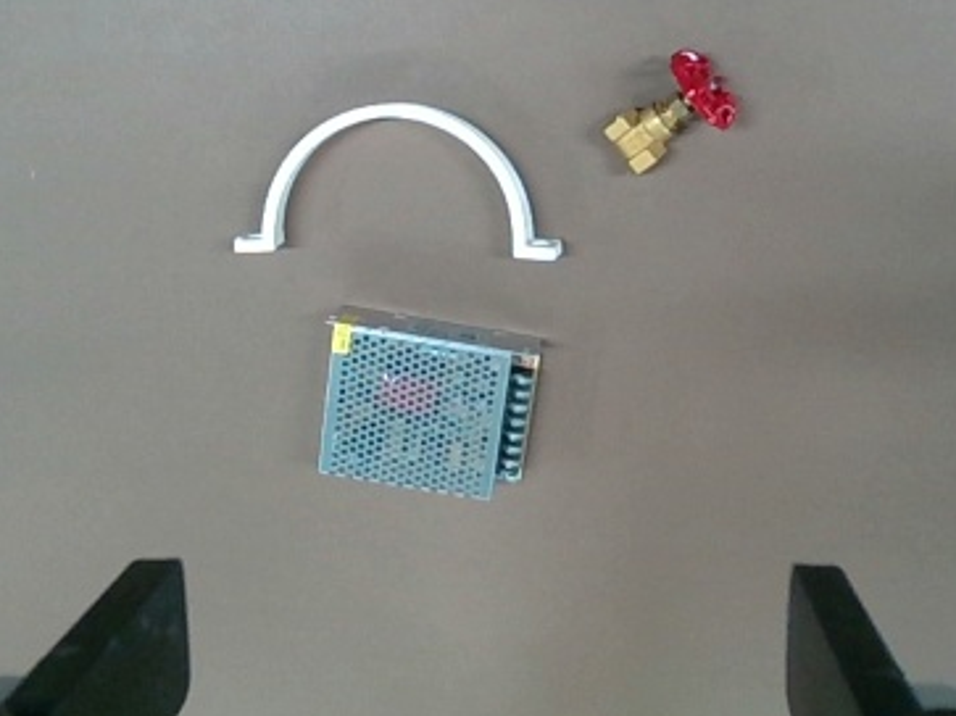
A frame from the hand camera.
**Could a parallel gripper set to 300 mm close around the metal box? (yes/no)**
Yes.

